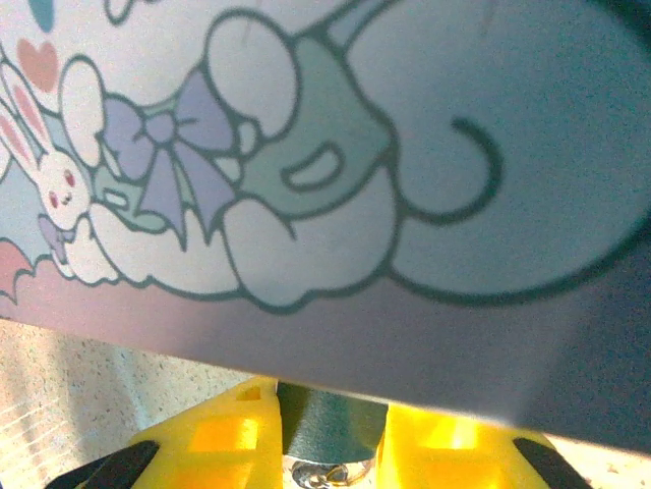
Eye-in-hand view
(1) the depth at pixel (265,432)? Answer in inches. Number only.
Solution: 2.8
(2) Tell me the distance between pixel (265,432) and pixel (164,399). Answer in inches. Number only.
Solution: 6.2
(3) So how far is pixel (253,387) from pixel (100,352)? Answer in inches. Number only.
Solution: 7.5
